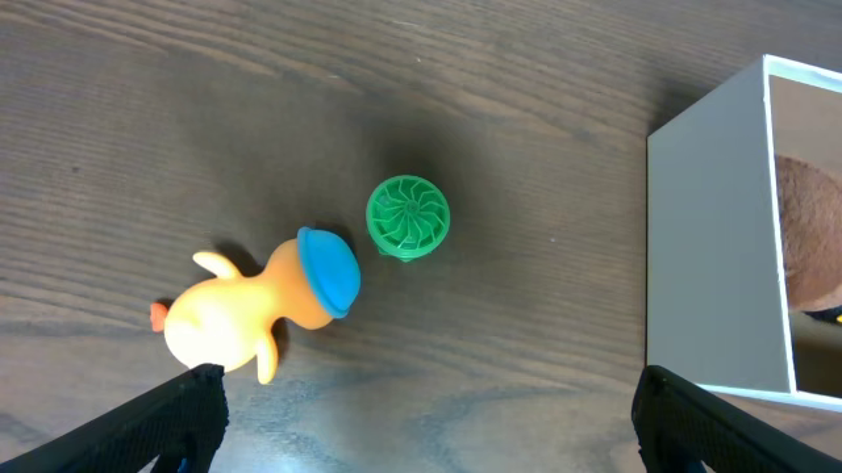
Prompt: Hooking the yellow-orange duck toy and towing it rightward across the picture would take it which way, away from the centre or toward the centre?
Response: Toward the centre

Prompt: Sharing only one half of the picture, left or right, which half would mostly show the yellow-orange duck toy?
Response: Left

